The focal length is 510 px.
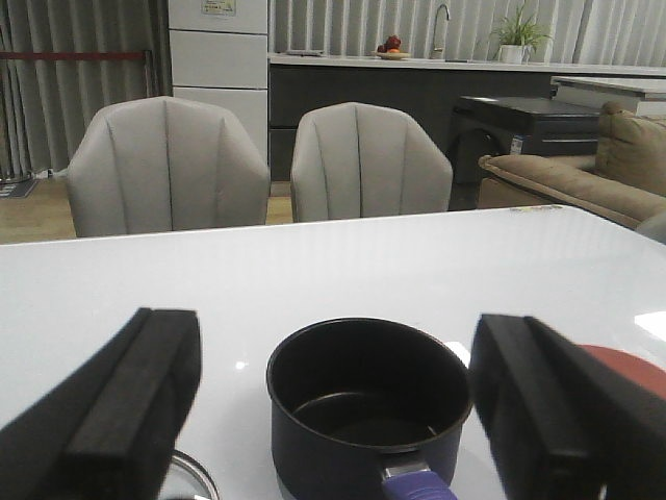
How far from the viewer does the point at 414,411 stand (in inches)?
18.96

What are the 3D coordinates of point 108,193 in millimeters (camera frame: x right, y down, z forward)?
(-530, -79, 1209)

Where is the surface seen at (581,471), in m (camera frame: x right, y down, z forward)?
(0.035, 0.035, 0.073)

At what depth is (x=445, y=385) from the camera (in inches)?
17.56

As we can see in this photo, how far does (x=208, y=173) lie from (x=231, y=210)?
4.43 inches

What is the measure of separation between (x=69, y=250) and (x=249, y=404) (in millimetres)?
482

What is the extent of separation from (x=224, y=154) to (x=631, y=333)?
97.8cm

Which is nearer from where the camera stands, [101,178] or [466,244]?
[466,244]

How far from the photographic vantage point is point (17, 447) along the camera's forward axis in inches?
2.65

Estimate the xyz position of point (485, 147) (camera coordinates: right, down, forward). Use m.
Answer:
(0.646, -0.338, 2.180)

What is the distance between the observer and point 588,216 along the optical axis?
1106 mm

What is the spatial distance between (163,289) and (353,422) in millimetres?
361

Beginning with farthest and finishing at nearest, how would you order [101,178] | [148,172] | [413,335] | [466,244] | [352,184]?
1. [352,184]
2. [148,172]
3. [101,178]
4. [466,244]
5. [413,335]

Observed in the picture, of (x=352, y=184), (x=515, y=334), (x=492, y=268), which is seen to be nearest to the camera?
(x=515, y=334)

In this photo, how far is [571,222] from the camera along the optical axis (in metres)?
1.066

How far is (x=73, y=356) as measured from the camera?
1.850ft

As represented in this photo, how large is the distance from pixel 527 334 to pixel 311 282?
26.17 inches

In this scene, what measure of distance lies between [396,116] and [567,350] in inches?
56.55

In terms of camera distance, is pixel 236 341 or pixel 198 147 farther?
pixel 198 147

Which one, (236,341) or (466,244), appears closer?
(236,341)

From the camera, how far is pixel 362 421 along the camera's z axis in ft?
1.584

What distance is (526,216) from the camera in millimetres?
1088

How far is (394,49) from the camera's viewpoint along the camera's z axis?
336.2 centimetres
